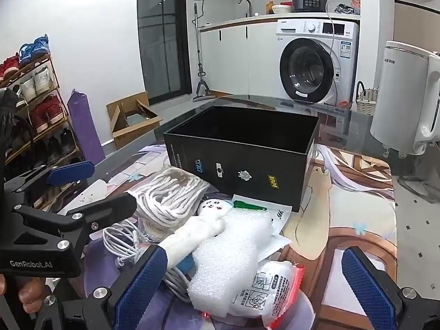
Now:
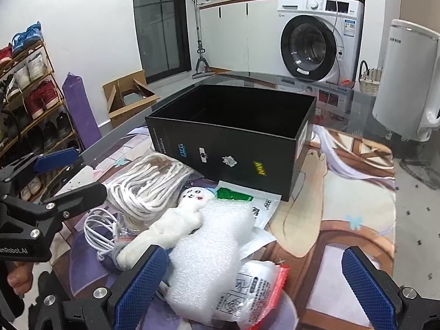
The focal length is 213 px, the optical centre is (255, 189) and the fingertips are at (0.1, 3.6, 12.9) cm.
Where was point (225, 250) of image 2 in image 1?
[245, 251]
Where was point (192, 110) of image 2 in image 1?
[207, 129]
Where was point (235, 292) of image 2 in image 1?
[258, 289]
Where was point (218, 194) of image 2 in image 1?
[235, 205]
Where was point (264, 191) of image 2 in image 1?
[276, 203]
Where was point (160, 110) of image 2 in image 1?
[177, 128]
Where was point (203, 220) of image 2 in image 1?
[225, 225]
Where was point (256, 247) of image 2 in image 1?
[273, 249]
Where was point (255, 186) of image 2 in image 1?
[268, 199]
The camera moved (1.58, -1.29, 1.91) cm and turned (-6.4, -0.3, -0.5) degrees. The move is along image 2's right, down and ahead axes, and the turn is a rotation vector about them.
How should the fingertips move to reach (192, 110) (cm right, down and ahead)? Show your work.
Same point in image 1: (207, 129)
Lens distortion: too large to triangulate
Estimated depth ≈ 28.4 cm
Right of the camera ≈ -9.0 cm
Down from the camera ≈ -11.4 cm
Offset = (right, down, depth) − fingertips = (-9.0, -11.4, 28.4) − (0.1, 3.6, 12.9) = (-9.1, -15.0, 15.5) cm
Would the fingertips close on that exact spot? no
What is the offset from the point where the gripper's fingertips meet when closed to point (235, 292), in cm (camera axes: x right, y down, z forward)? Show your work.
Same point in image 1: (258, 289)
Lens distortion: noticeable, but triangulation still works here
Corrected for the turn = (258, 289) rotated by (6.4, 0.3, 0.5) degrees = (258, 261)
Shift in y = 261 − 292 = -31 px
Pixels from centre = 261 − 189 = 72 px
Depth = (focal length × move down − pixels from centre × move ahead) / shift = (213 × (-1.29) − 72 × 1.91) / (-31) = (-274.77 − 137.52) / (-31) = -412.29 / (-31) = 13.3 cm
Right of the camera ≈ -1.4 cm
Down from the camera ≈ 7.1 cm
Offset = (right, down, depth) − fingertips = (-1.4, 7.1, 13.3) − (0.1, 3.6, 12.9) = (-1.5, 3.5, 0.4) cm
Would the fingertips close on that exact spot? no
